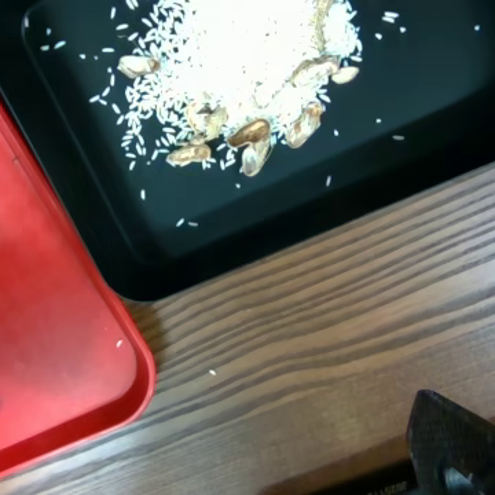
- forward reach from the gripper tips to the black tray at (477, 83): 18.9 cm
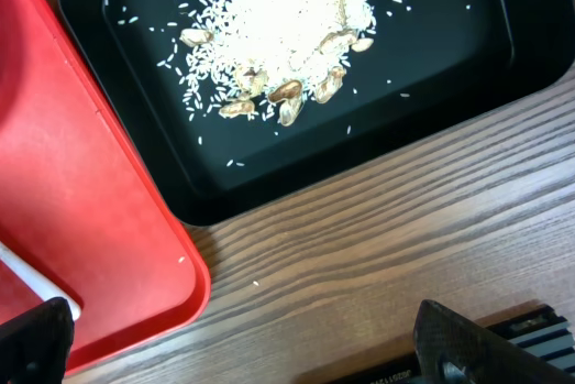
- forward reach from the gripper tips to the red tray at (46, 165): 19.6 cm
